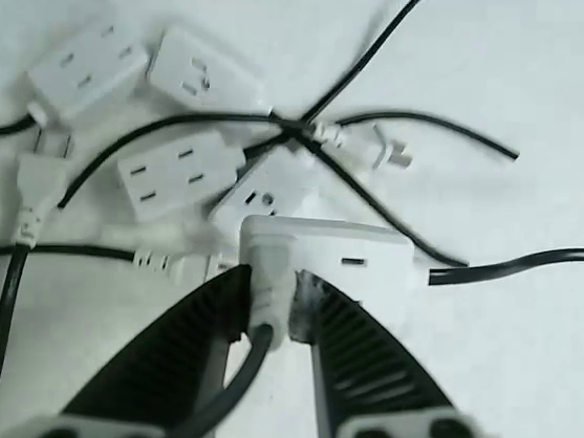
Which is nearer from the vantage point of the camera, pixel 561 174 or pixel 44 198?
pixel 44 198

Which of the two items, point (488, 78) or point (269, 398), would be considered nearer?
point (269, 398)

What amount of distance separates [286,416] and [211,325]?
13.6cm

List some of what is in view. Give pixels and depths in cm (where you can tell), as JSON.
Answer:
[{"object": "white plug", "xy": [267, 270]}, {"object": "outlet socket", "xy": [364, 259]}, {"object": "loose plug", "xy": [383, 153], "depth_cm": 25.1}]

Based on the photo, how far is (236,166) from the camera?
9.08 inches

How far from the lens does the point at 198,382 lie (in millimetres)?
92

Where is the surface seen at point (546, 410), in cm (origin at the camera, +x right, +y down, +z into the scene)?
(13.2, 9.9, 25.1)

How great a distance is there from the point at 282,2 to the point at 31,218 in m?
0.173

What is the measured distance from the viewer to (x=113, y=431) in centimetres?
7.4

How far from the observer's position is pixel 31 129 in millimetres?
227

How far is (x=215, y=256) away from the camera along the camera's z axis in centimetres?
23.1

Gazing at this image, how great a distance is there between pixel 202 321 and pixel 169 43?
16.3 centimetres

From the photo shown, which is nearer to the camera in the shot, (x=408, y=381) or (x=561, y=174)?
(x=408, y=381)

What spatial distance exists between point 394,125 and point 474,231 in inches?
2.83

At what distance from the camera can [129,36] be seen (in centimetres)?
22.9

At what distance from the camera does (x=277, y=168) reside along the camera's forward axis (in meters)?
0.234

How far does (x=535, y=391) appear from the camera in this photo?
252mm

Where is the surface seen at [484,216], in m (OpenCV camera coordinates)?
(0.105, -0.001, 0.264)
